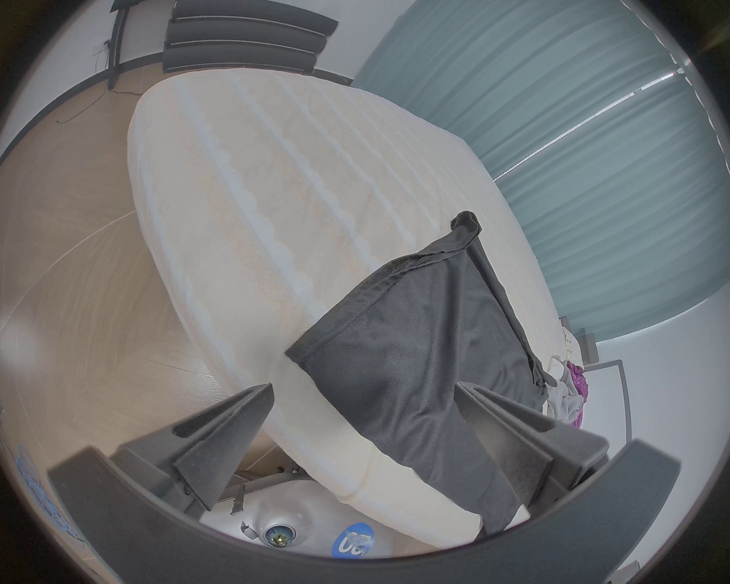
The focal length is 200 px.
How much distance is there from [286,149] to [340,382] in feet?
0.77

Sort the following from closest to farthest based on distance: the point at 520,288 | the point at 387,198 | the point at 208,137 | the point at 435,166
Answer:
the point at 208,137 → the point at 387,198 → the point at 435,166 → the point at 520,288

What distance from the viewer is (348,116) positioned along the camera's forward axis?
0.28 m

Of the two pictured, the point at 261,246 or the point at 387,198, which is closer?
the point at 261,246

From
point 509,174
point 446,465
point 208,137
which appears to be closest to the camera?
point 208,137

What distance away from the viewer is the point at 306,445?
0.398 ft

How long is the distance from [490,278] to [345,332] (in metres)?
0.33

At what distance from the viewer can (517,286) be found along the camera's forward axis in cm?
48.7

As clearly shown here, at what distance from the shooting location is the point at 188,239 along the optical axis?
0.368 ft

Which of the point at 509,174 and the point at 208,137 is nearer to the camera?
the point at 208,137

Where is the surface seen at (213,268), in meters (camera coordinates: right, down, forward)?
(-0.106, -0.016, 0.118)

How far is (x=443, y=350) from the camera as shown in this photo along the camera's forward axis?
8.27 inches

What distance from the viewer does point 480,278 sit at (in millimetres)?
328

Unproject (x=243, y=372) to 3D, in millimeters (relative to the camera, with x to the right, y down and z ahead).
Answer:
(-83, 55, 116)

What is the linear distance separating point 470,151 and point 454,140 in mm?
268

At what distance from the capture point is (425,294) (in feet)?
0.72

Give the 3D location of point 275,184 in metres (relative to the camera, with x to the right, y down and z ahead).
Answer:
(-0.082, -0.099, 0.158)

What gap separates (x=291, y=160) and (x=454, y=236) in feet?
0.86

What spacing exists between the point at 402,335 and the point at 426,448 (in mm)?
120

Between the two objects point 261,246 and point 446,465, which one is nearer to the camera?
point 261,246

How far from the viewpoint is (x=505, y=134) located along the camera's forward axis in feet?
3.21

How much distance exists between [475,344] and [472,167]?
846mm

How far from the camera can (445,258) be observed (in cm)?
26.5
